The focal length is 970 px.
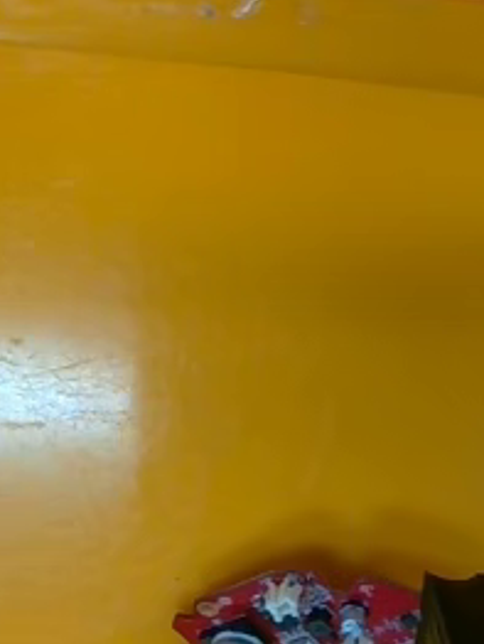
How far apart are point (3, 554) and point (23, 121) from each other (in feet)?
0.437

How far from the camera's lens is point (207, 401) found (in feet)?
0.842

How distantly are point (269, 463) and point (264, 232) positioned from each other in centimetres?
7.0

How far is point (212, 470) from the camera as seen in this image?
26.9cm

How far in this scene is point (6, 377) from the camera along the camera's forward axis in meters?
0.252

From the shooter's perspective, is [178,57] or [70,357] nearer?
[178,57]

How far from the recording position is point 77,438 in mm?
263

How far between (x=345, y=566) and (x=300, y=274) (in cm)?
9.7

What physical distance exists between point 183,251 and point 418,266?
0.057 meters

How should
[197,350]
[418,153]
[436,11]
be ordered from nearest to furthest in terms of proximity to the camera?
1. [436,11]
2. [418,153]
3. [197,350]

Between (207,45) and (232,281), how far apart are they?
0.100 meters

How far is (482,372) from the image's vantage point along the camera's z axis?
0.252 meters

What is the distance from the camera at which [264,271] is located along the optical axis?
23.5 cm

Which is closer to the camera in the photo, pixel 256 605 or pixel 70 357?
pixel 70 357

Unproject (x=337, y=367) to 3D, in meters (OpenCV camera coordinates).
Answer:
(0.024, 0.011, 0.251)

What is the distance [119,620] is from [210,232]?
133 millimetres

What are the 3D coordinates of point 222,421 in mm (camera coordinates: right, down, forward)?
(-5, 25, 260)

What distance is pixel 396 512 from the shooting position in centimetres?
27.8

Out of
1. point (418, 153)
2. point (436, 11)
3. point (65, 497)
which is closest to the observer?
point (436, 11)

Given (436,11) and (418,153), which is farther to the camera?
(418,153)

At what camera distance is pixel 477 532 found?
282 millimetres

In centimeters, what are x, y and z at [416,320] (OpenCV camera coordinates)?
(4.3, -0.1, 24.3)

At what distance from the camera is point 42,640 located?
306 mm
